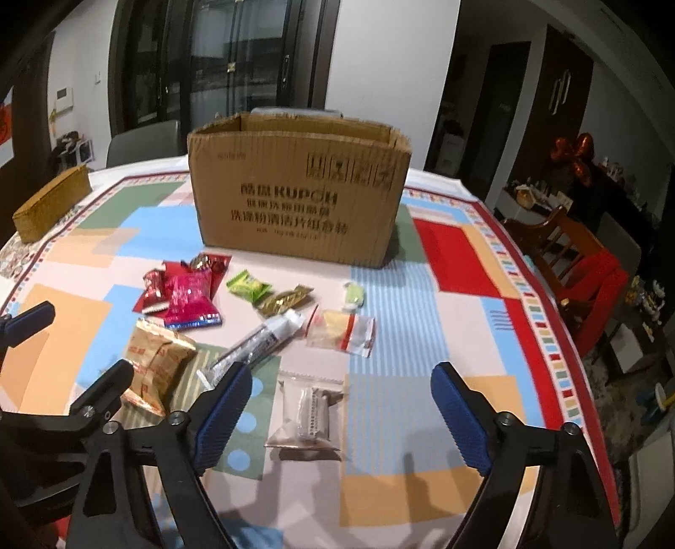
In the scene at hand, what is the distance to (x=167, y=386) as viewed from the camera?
16.2 cm

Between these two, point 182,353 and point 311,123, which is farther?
point 311,123

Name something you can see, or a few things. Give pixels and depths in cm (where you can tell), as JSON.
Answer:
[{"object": "open cardboard box", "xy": [295, 194], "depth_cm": 24.7}, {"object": "clear packet", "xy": [308, 410]}, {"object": "yellow snack", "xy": [342, 330], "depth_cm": 23.1}, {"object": "red-draped wooden chair", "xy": [591, 275]}]

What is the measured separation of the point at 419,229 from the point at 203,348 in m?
0.35

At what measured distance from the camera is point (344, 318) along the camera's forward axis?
0.24 metres

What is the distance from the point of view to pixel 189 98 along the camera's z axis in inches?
42.58

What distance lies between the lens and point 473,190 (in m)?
2.67

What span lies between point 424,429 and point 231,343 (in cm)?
18.1

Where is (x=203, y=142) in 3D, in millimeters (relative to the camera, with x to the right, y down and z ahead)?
(-140, -150, 206)

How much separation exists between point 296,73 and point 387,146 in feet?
4.48

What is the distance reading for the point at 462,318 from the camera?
0.27 m

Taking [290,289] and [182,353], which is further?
[290,289]

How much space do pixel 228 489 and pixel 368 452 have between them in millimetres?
107

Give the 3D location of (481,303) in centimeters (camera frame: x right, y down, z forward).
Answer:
(17.6, 1.6, 29.4)

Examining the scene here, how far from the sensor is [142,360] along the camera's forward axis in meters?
0.15

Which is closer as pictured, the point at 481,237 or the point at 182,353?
the point at 182,353

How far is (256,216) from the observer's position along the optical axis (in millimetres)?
268

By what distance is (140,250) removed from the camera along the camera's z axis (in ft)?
0.94
